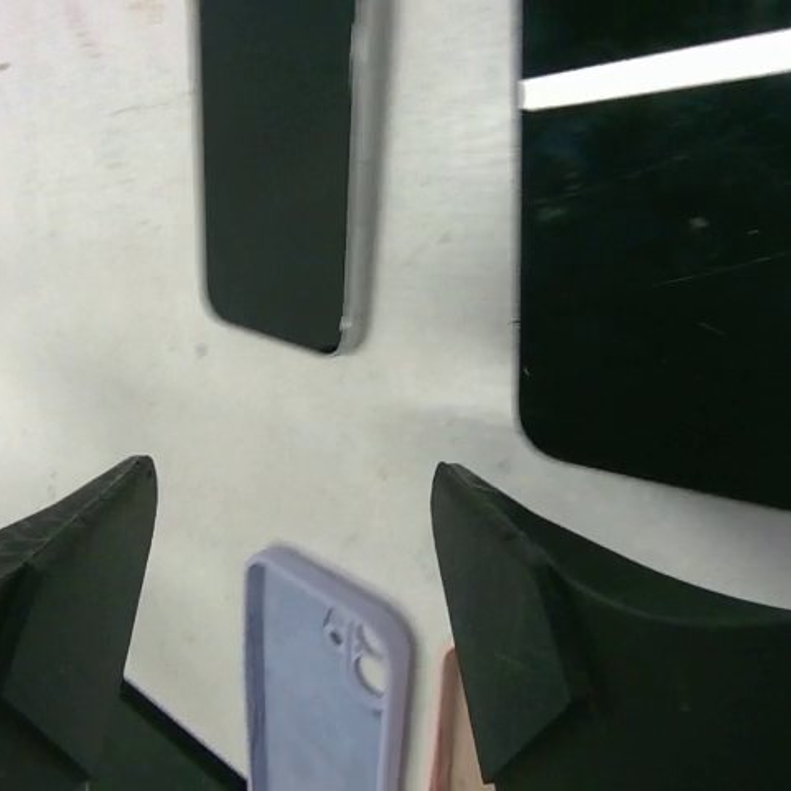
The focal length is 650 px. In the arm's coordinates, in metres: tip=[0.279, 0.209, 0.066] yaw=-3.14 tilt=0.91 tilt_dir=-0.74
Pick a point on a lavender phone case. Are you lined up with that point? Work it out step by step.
Lavender phone case: pixel (322, 732)
Spot straight below the gripper: (431, 415)
Gap right in the picture ≈ -0.043 m
Gap up in the picture ≈ -0.149 m
Picture right, in the arm's axes = (cos(yaw), sin(yaw)) = (cos(-3.14), sin(-3.14)) = (-1.000, -0.002)
Picture up, in the arm's axes = (-sin(yaw), cos(yaw)) = (0.002, -1.000)
Move = gap right × picture right + gap up × picture up = -0.043 × (-1.000, -0.002) + (-0.149) × (0.002, -1.000) = (0.043, 0.149) m
New position = tip + move = (0.279, 0.209) + (0.043, 0.149) = (0.322, 0.358) m
Length of the move = √(0.043² + 0.149²) = 0.155 m
Lined up (within 0.02 m)? 0.155 ≥ 0.02, so no
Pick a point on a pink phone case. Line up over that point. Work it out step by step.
Pink phone case: pixel (454, 767)
Spot straight below the gripper: (431, 415)
Gap right in the picture ≈ 0.018 m
Gap up in the picture ≈ -0.120 m
Picture right, in the arm's axes = (cos(yaw), sin(yaw)) = (cos(-3.14), sin(-3.14)) = (-1.000, -0.002)
Picture up, in the arm's axes = (-sin(yaw), cos(yaw)) = (0.002, -1.000)
Move = gap right × picture right + gap up × picture up = 0.018 × (-1.000, -0.002) + (-0.120) × (0.002, -1.000) = (-0.018, 0.120) m
New position = tip + move = (0.279, 0.209) + (-0.018, 0.120) = (0.261, 0.329) m
Length of the move = √((-0.018)² + 0.120²) = 0.121 m
Lined up before moving (within 0.02 m)? 0.121 ≥ 0.02, so no
